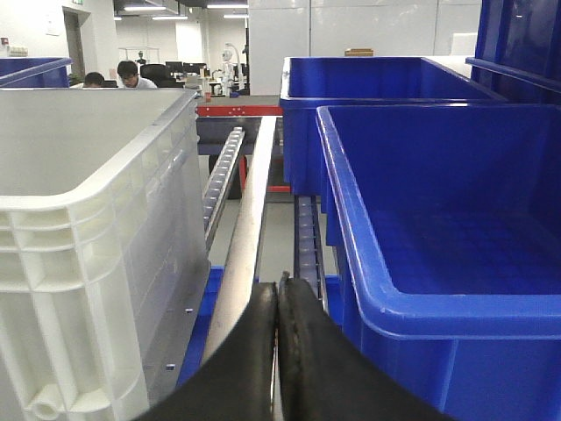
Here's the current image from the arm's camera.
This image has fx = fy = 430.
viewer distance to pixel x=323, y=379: 7.0 cm
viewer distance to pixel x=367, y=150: 64.6 cm
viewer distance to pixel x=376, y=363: 22.2 cm
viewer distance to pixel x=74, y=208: 20.7 cm
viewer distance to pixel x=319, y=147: 70.5 cm
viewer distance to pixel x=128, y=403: 26.8 cm
